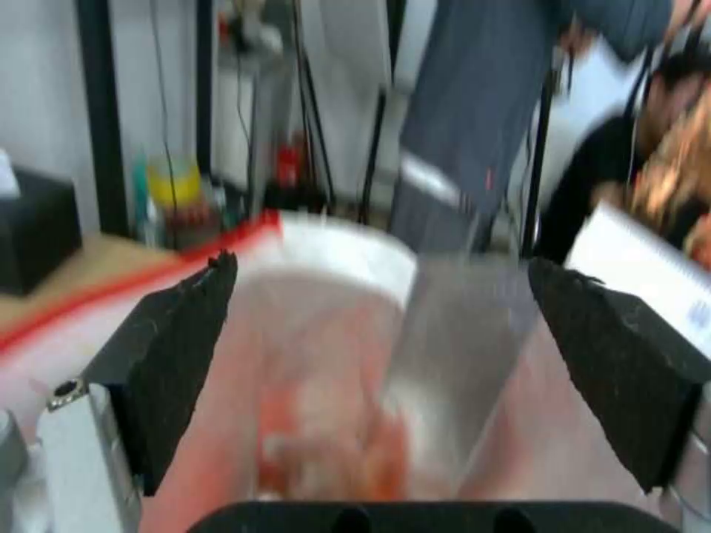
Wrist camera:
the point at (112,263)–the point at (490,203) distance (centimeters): 86.1
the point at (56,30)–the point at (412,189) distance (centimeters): 81.2
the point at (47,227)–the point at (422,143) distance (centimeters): 79.9
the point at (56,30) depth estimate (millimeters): 681
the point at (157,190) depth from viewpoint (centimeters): 85.5
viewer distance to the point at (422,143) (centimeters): 96.7
